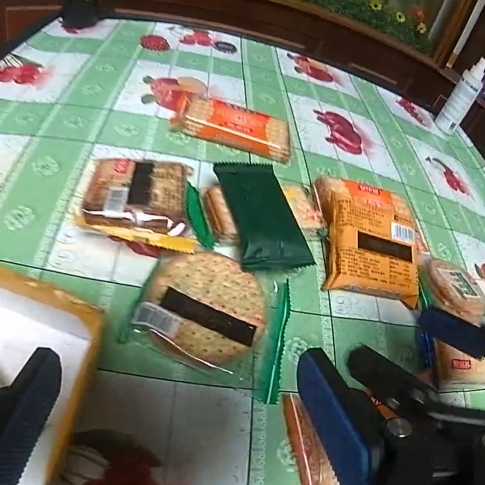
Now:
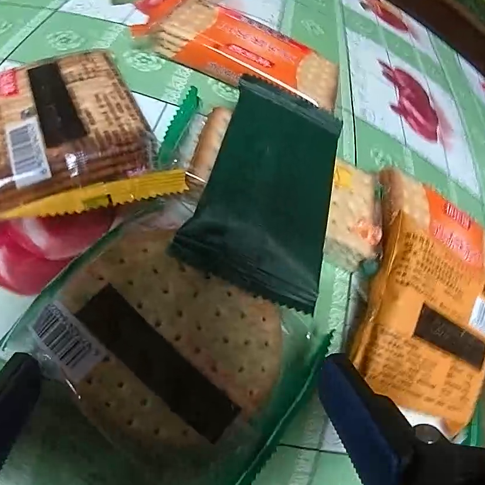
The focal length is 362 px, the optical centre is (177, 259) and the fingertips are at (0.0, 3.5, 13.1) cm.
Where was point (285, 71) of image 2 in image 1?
[259, 132]
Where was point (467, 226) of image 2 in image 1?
[377, 192]
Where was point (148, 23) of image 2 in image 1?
[177, 116]
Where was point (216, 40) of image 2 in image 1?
[218, 121]
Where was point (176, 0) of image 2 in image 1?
[184, 98]
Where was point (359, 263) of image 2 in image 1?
[317, 233]
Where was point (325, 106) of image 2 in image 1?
[285, 148]
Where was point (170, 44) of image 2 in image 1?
[192, 127]
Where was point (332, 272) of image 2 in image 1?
[311, 244]
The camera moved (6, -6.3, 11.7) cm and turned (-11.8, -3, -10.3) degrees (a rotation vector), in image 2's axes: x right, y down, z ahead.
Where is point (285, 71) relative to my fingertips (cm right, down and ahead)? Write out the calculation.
Same point in image 1: (259, 132)
Lens distortion: too large to triangulate
Estimated depth ≈ 16.3 cm
Right of the camera ≈ 5.6 cm
Down from the camera ≈ -9.7 cm
Offset = (right, down, depth) − fingertips = (5.6, -9.7, 16.3) − (0.0, 3.5, 13.1) = (5.6, -13.2, 3.2) cm
Is that point where the fingertips would close? no
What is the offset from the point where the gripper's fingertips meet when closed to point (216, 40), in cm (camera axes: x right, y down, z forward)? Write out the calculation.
Same point in image 1: (218, 121)
Lens distortion: large, but it has little effect on this depth
Without the rotation = (218, 121) rotated by (11.8, 3, 10.3) degrees = (277, 38)
Shift in x = 277 − 216 = 61 px
Pixels from centre = 277 − 177 = 100 px
Depth = (focal length × move right − pixels from centre × move ahead) / shift = (362 × 6 − 100 × 11.7) / 61 = (2172 − 1170) / 61 = 1002 / 61 = 16.4 cm
Right of the camera ≈ 2.0 cm
Down from the camera ≈ -11.5 cm
Offset = (right, down, depth) − fingertips = (2.0, -11.5, 16.4) − (0.0, 3.5, 13.1) = (2.0, -15.0, 3.3) cm
Is that point where the fingertips would close? no
